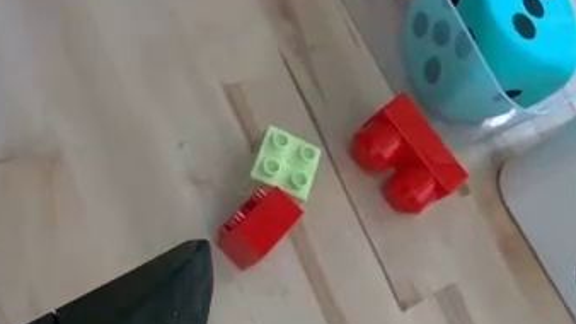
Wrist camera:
Scrolling through this picture from its upper end, which of the small red block at (261, 225) or the green block at (287, 159) do you come across first?
=> the green block
If the picture loses rows of pixels from its bottom, does the small red block at (261, 225) outlast the green block at (287, 159)?
=> no
